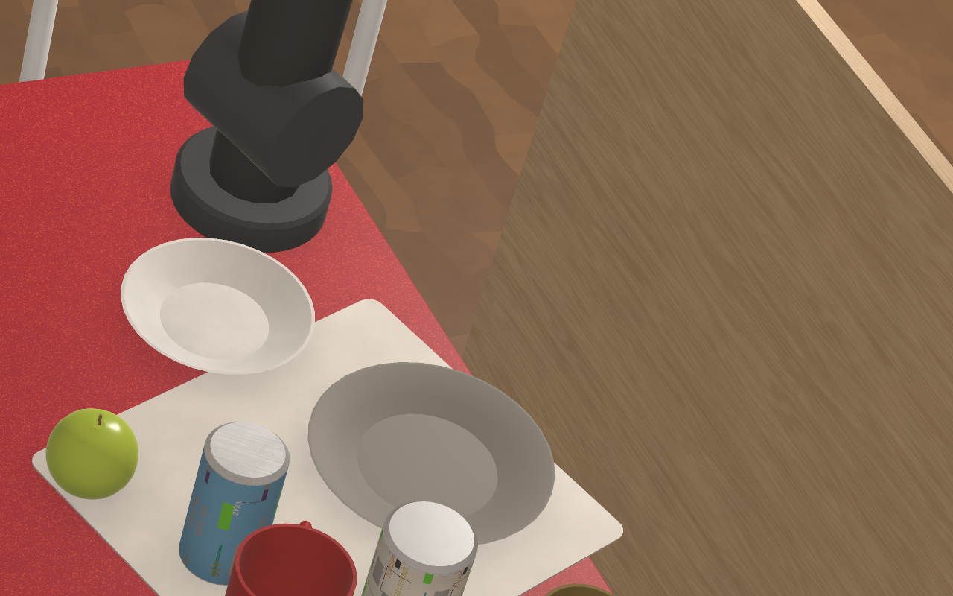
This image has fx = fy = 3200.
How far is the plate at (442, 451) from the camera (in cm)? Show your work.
Physical size ≈ 20.6 cm
Edge pixels: (308, 429), (554, 470)
Size in the image = √((554 - 308)² + (470 - 429)²) = 249 px
Depth = focal length × physical size / size in the image = 3200 × 20.6 / 249 = 264.7 cm
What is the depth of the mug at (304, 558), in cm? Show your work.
Physical size ≈ 8.6 cm
Edge pixels: (235, 558), (351, 558)
Size in the image = 351 - 235 = 116 px
Depth = focal length × physical size / size in the image = 3200 × 8.6 / 116 = 237.2 cm
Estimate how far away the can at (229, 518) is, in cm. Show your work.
Physical size ≈ 13.3 cm
Edge pixels: (213, 583), (254, 424)
Size in the image = √((254 - 213)² + (583 - 424)²) = 164 px
Depth = focal length × physical size / size in the image = 3200 × 13.3 / 164 = 259.5 cm
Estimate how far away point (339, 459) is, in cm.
259.5
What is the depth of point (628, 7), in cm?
307.4
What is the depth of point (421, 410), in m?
2.67
